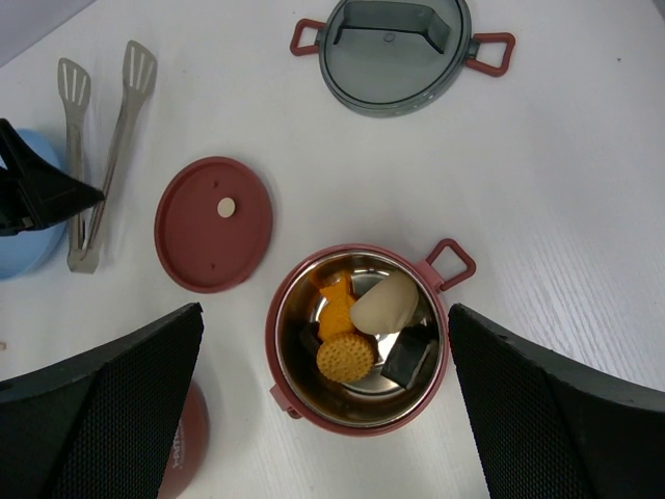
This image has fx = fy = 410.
Operator: I'm wondering whether the round orange-yellow biscuit near (345, 358) is less wide than 3.4 cm. Return a boolean.
Robot: False
Operator: How far is it from the light-blue plate near (24, 252) over to the maroon lid near (213, 220)?
Robot: 28.7 cm.
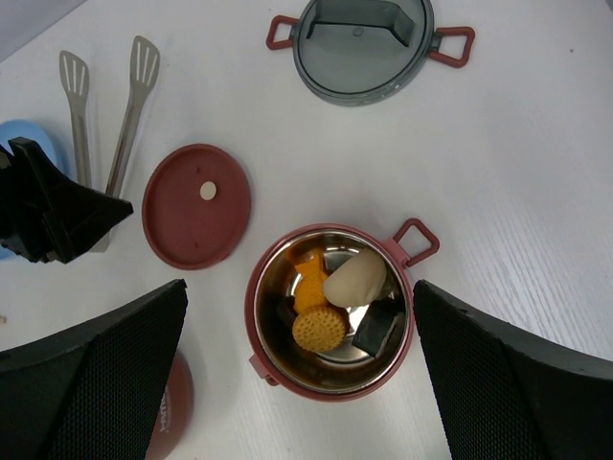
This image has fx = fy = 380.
Operator: How far is it from the round orange-yellow biscuit near (318, 330) over to the light-blue plate near (13, 128)?
Robot: 52.7 cm.
